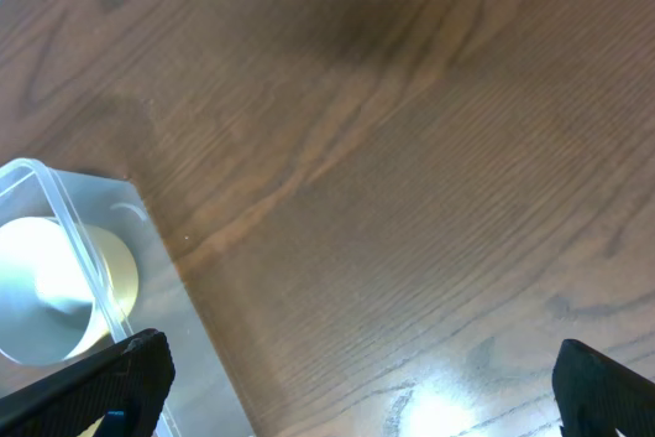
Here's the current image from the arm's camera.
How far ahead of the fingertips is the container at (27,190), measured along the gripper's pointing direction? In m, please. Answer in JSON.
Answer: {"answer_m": 0.212}
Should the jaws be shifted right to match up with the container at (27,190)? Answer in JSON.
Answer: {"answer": false}
